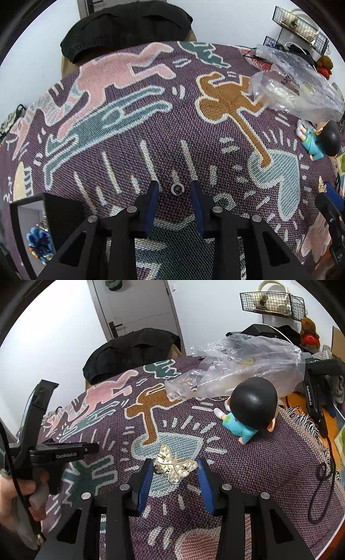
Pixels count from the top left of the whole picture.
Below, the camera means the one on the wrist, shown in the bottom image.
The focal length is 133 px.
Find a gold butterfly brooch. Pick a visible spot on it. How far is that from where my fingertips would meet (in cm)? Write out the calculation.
Where the fingertips would meet: at (175, 464), depth ≈ 12.9 cm
Gold butterfly brooch: at (174, 468), depth ≈ 12.0 cm
Forward = object depth − fingertip depth = 12.0 − 12.9 = -0.9 cm
Right of the fingertips ≈ -0.1 cm
Down from the fingertips ≈ 0.1 cm
Distance = √(forward² + right² + down²) = √((-0.9)² + (-0.1)² + 0.1²) = 0.9 cm
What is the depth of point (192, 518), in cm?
11.9
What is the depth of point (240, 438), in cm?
17.5
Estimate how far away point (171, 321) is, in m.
1.256
